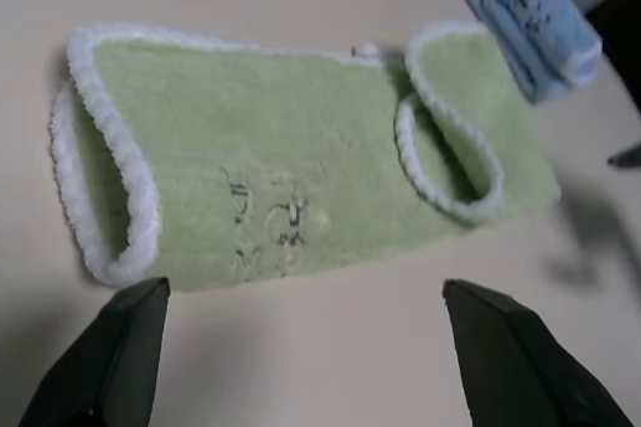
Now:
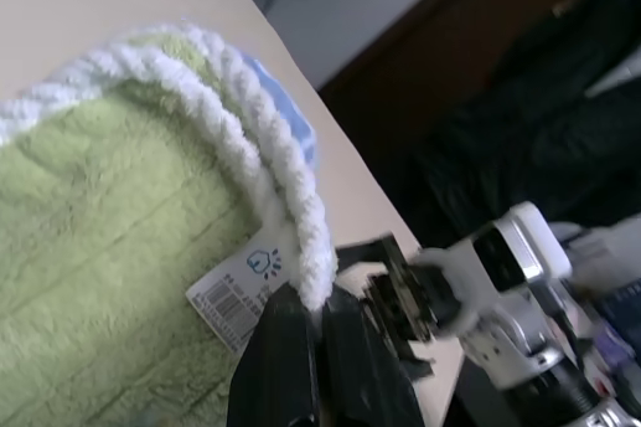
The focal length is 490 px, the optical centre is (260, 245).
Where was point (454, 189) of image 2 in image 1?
out of view
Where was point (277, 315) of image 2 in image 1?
on the gripper
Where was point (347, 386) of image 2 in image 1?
on the gripper
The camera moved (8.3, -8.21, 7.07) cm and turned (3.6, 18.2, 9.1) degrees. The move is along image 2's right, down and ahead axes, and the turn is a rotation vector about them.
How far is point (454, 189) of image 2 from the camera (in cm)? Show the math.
Match in image 1: out of view, so can't triangulate
Depth by eye ≈ 114.1 cm
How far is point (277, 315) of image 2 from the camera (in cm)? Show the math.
Match in image 1: it moves with the camera, so can't triangulate
Depth by eye ≈ 9.5 cm
